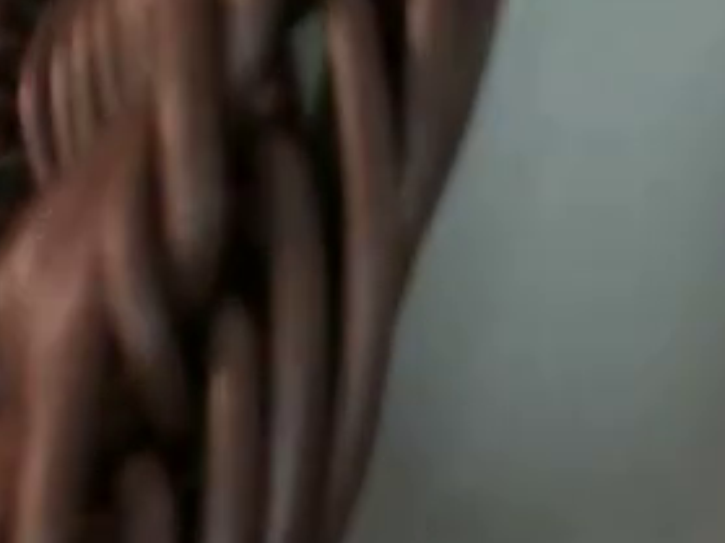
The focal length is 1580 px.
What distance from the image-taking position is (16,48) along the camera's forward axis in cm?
13.6

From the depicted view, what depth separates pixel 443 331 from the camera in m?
0.144

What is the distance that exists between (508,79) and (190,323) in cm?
7.5

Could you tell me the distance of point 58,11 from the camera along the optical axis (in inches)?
5.16

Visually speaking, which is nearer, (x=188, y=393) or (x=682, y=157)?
(x=188, y=393)

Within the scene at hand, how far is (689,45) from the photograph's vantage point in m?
0.146

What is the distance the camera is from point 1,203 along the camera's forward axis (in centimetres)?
13.5

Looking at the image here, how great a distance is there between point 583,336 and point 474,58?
0.066 metres

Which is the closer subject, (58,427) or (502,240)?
(58,427)

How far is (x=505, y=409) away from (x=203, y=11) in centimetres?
7.1

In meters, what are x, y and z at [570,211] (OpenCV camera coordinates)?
(0.019, -0.006, 0.145)

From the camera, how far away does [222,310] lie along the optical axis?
0.254ft

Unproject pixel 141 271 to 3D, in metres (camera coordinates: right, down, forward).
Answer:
(-0.010, 0.000, 0.077)

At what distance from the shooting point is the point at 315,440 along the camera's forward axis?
0.077 m

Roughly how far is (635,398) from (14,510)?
0.077 m

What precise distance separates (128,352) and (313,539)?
0.013m

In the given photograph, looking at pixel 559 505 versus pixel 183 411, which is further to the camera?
pixel 559 505

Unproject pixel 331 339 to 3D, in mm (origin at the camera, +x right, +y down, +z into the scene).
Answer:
(-2, 3, 78)

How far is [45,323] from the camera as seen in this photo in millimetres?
79

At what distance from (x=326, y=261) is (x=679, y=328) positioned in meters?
0.071

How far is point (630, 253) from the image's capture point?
0.144m
